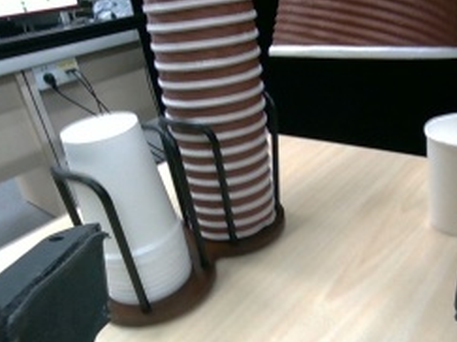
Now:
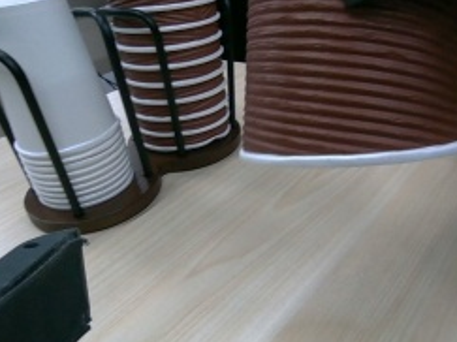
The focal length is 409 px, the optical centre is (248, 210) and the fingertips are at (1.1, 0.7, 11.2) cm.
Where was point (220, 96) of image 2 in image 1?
[268, 187]
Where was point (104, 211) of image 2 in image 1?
[168, 304]
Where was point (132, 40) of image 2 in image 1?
[192, 145]
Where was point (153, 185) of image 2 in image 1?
[209, 274]
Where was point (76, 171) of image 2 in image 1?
[145, 270]
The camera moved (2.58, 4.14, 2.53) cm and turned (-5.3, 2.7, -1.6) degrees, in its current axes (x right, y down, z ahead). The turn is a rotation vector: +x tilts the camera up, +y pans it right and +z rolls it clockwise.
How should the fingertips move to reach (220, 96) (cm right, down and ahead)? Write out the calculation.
Match in image 1: (268, 187)
Lens distortion: small
Corrected for the turn = (268, 187) rotated by (5.3, -2.7, 1.6) degrees = (250, 149)
Parallax in y = 149 - 96 = 53 px
Pixels from centre = 149 - 210 = -61 px
Depth = (focal length · move down - pixels from centre · move ahead) / parallax = (409 · 4.14 - (-61) · 2.53) / 53 = (1693.26 - (-154.33)) / 53 = 1847.59 / 53 = 34.9 cm
Right of the camera = (x - centre x) · depth / focal length = (220 - 248) · 34.9 / 409 = -2.4 cm
Down from the camera = (y - centre y) · depth / focal length = (96 - 210) · 34.9 / 409 = -9.7 cm
From the fingertips = (right, down, depth) - fingertips = (-2.4, -9.7, 34.9) - (1.1, 0.7, 11.2) = (-3.5, -10.4, 23.7) cm
If I closed now, would that point be between the fingertips? no
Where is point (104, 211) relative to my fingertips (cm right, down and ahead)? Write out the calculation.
Match in image 1: (168, 304)
Lens distortion: small
Corrected for the turn = (168, 304) rotated by (5.3, -2.7, 1.6) degrees = (147, 263)
Parallax in y = 263 - 211 = 52 px
Pixels from centre = 263 - 210 = 53 px
Depth = (focal length · move down - pixels from centre · move ahead) / parallax = (409 · 4.14 - 53 · 2.53) / 52 = (1693.26 - 134.09) / 52 = 1559.17 / 52 = 30.0 cm
Right of the camera = (x - centre x) · depth / focal length = (104 - 248) · 30.0 / 409 = -10.6 cm
Down from the camera = (y - centre y) · depth / focal length = (211 - 210) · 30.0 / 409 = 0.1 cm
From the fingertips = (right, down, depth) - fingertips = (-10.6, 0.1, 30.0) - (1.1, 0.7, 11.2) = (-11.7, -0.6, 18.8) cm
If I closed now, would that point be between the fingertips? no
